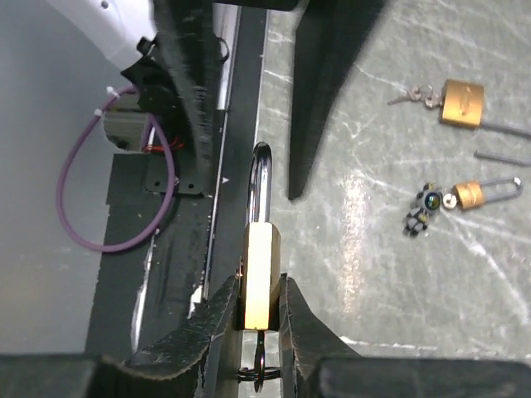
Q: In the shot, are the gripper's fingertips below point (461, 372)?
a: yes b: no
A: b
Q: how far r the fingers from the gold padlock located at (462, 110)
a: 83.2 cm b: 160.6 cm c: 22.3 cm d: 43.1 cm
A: d
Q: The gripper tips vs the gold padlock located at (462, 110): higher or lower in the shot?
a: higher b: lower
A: b
